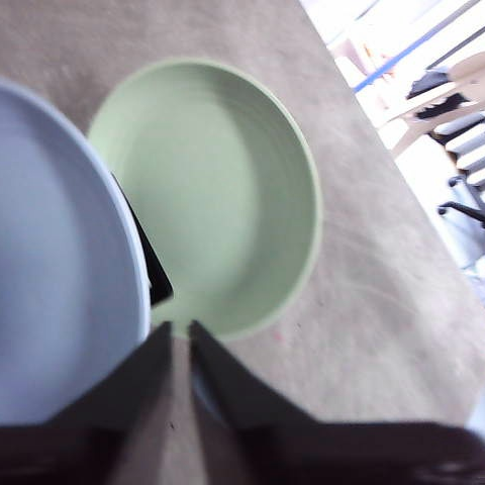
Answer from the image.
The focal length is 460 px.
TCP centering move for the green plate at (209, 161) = Right: 2.1 cm, up: 0.8 cm.
